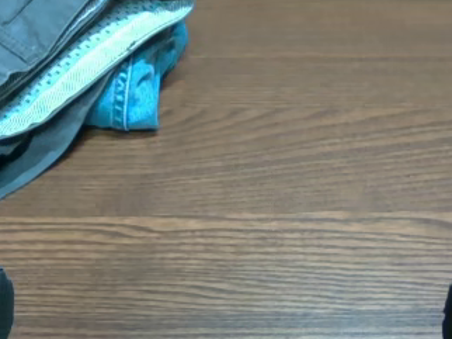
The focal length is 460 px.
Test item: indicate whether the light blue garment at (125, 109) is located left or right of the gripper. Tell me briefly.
Hmm, left.

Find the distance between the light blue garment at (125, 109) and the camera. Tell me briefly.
About 14.3 in.

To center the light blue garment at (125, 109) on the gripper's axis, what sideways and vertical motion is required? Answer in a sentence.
You'd move 3.3 in left and 2.8 in down.

